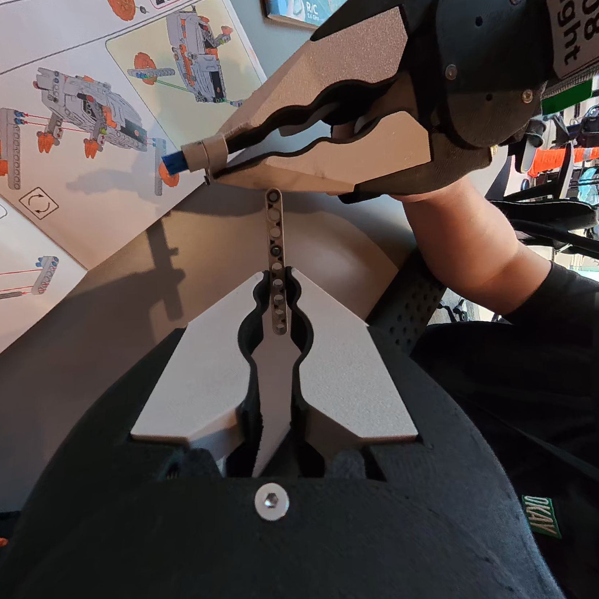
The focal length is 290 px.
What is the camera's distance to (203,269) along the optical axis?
0.665 feet

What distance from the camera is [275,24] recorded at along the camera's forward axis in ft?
0.707

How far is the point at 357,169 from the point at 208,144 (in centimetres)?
6.8

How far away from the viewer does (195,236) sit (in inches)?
7.67

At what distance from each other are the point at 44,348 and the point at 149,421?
12.9 centimetres

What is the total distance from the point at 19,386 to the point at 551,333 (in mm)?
527

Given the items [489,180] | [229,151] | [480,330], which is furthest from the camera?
[489,180]

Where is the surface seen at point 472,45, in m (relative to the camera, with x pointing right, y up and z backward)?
(0.075, 0.111, -0.134)

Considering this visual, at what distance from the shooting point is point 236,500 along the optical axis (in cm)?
5.0

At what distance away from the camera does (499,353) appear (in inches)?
16.22

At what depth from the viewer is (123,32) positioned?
0.149 meters

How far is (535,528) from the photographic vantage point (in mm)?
310

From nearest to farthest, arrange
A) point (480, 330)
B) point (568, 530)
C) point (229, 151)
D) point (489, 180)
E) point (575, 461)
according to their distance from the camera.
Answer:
1. point (229, 151)
2. point (568, 530)
3. point (575, 461)
4. point (480, 330)
5. point (489, 180)

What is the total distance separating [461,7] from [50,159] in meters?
0.195

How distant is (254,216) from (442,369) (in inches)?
13.97

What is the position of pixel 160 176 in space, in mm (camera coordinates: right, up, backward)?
(-83, 73, -167)

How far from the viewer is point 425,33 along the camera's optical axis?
133mm

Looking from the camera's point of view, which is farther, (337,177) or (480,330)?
(480,330)

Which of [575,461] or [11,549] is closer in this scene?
[11,549]

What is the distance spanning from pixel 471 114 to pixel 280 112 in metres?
0.089

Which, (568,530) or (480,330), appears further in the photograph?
(480,330)

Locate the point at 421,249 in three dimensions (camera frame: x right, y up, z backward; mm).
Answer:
(155, 64, -389)

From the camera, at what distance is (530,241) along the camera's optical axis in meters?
1.246
